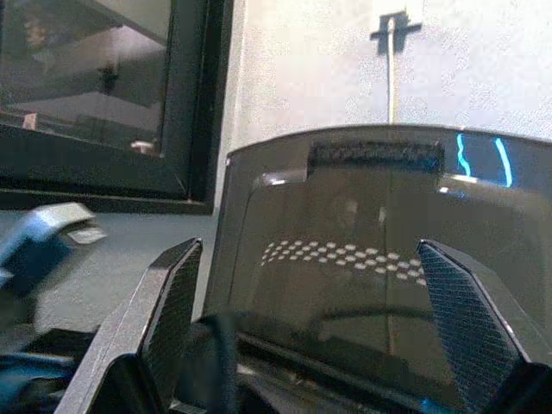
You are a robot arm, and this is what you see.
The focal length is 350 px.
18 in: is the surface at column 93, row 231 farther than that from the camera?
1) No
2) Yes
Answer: 1) No
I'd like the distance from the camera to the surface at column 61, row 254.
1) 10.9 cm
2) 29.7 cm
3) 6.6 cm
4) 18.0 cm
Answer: 4) 18.0 cm
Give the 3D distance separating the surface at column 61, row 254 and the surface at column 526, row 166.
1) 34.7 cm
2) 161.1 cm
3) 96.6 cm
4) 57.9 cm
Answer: 1) 34.7 cm
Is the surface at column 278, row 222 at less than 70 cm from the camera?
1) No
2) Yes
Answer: 2) Yes
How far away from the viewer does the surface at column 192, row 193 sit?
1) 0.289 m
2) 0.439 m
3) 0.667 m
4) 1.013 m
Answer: 3) 0.667 m
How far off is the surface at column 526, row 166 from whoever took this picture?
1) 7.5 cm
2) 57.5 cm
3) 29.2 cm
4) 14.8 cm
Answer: 3) 29.2 cm
